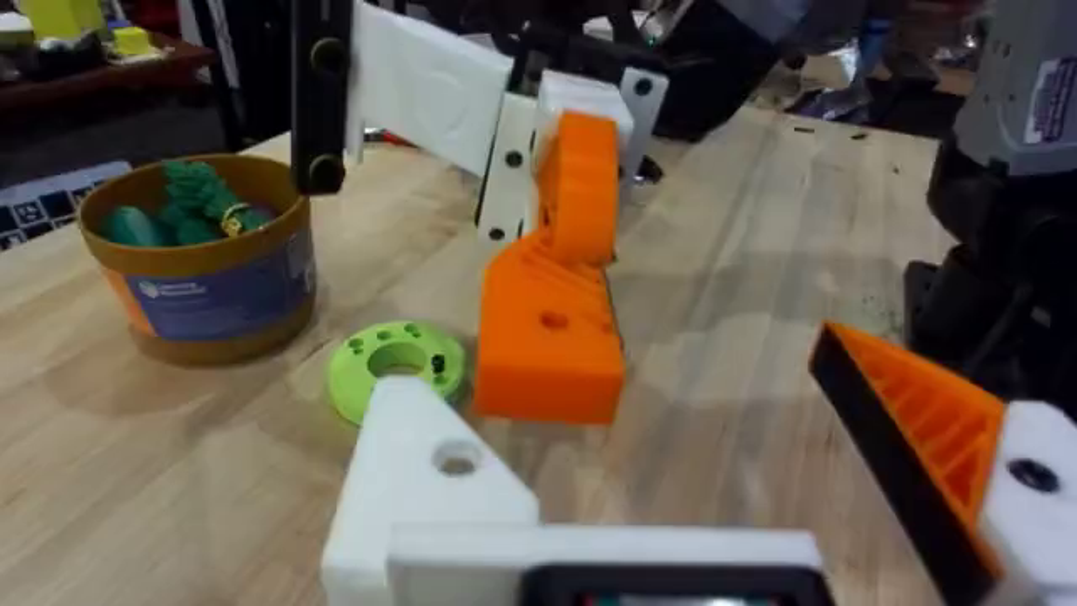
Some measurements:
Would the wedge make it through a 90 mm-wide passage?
Yep.
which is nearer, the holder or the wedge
The wedge.
